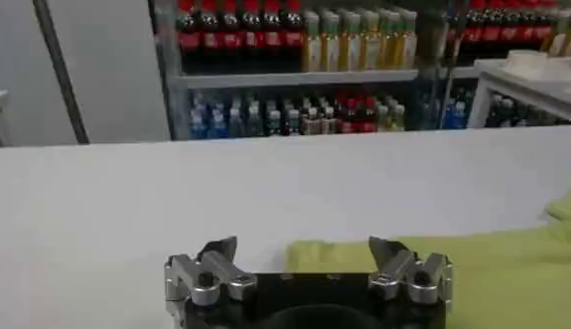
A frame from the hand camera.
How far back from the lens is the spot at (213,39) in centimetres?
110.3 cm
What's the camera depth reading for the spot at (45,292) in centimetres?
25.9 cm
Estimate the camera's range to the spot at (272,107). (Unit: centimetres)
130.3 cm
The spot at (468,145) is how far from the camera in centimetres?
49.8 cm
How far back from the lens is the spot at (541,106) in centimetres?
88.5 cm
